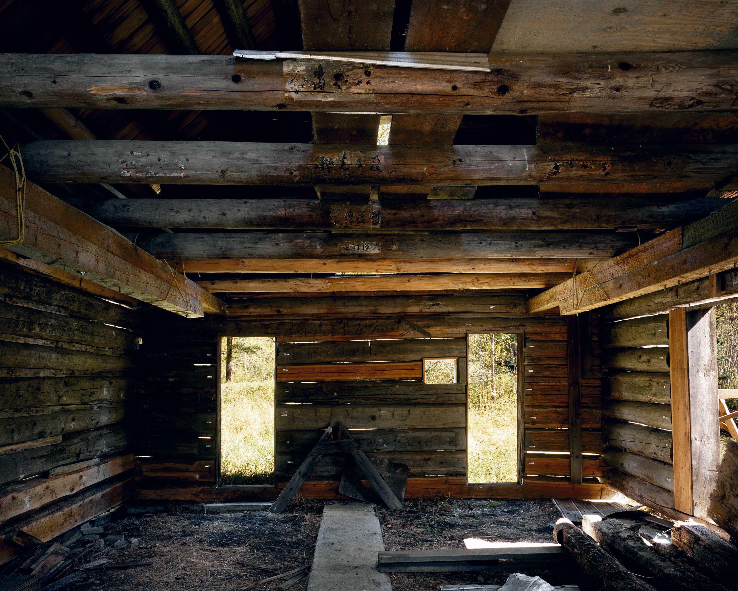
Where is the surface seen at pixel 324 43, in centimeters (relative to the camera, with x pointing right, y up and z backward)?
(-18, 101, -200)

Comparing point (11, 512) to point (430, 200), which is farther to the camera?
point (11, 512)

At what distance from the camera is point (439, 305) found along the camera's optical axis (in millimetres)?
7246

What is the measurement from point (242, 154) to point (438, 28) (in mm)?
1390

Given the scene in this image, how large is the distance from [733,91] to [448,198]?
6.05 ft

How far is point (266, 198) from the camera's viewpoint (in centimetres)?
426

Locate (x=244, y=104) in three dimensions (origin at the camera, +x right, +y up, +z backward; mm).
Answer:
(-539, 823, -2158)

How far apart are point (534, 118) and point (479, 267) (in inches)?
83.1

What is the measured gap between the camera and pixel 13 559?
4207mm

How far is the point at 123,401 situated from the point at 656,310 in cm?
666

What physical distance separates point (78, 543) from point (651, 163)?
6131 mm

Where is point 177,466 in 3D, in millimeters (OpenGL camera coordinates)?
(-2675, -2386, -6969)

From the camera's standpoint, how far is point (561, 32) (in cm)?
204

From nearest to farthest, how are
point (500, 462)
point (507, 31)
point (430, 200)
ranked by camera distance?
point (507, 31)
point (430, 200)
point (500, 462)

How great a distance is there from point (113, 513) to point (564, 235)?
244 inches

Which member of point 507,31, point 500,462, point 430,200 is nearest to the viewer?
point 507,31

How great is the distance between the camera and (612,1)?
1851mm

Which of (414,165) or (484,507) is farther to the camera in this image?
(484,507)

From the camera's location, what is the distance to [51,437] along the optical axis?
16.1ft

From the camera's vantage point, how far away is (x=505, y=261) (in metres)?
5.20

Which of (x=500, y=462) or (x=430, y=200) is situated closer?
(x=430, y=200)

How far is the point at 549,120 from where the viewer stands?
9.29ft

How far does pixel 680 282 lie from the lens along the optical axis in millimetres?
3787
